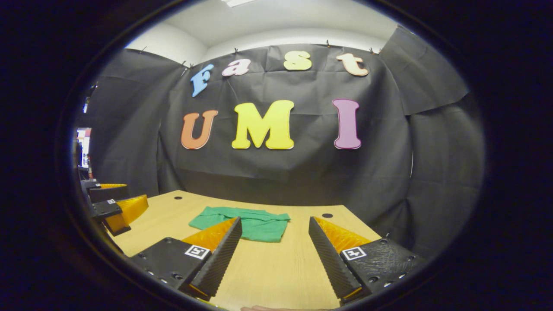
Which object has the greater depth, the point at [295, 56] or the point at [338, 212]? Format: JSON -> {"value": "point at [295, 56]"}
I want the one farther from the camera, the point at [388, 180] or the point at [249, 77]. Format: JSON -> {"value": "point at [249, 77]"}
The point at [290, 195] is how far from the camera in cm? Format: JSON -> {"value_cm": 73.5}
What depth would a depth sensor at the camera report for the point at [269, 56] in cm? Format: JSON -> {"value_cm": 79.7}
what depth is the point at [358, 74] at
[cm] Format: JSON -> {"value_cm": 64.2}
